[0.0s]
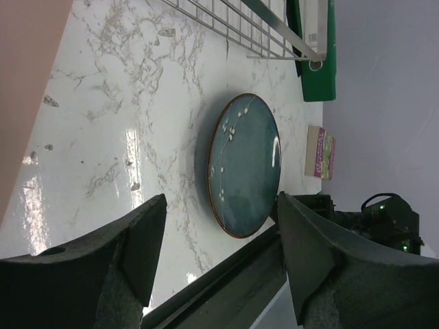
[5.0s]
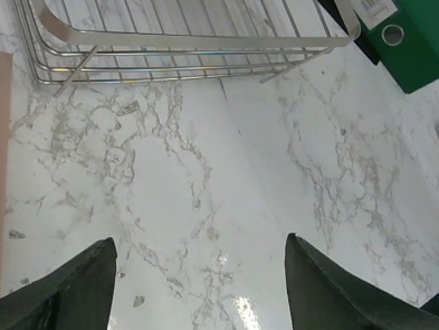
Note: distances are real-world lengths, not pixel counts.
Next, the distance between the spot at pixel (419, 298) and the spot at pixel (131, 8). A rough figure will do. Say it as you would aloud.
four hundred sixty-one millimetres
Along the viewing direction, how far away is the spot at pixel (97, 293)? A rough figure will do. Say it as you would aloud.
one hundred twenty-two millimetres
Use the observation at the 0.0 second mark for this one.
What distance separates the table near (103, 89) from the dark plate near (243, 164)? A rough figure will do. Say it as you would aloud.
two hundred forty millimetres
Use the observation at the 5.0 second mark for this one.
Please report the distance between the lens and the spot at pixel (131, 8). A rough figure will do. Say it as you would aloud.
four hundred thirty-eight millimetres
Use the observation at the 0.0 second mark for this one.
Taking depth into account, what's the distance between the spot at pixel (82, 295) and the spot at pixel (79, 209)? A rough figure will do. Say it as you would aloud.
one hundred seventy-nine millimetres
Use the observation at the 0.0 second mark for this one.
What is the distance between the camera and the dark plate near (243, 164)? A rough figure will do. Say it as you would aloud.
four hundred eighteen millimetres
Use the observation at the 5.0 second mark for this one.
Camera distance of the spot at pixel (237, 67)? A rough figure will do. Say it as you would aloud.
four hundred fifty-nine millimetres
